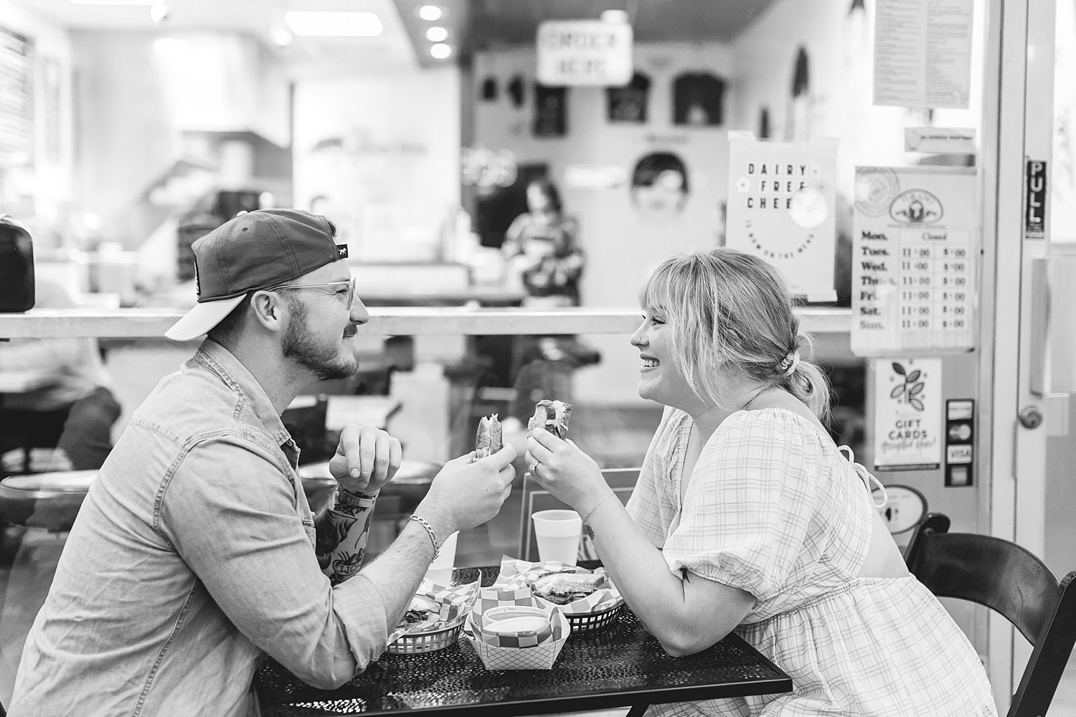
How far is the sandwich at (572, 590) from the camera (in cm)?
170.4
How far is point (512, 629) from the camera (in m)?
1.432
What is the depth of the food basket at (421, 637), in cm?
151.8
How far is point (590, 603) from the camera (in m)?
1.790
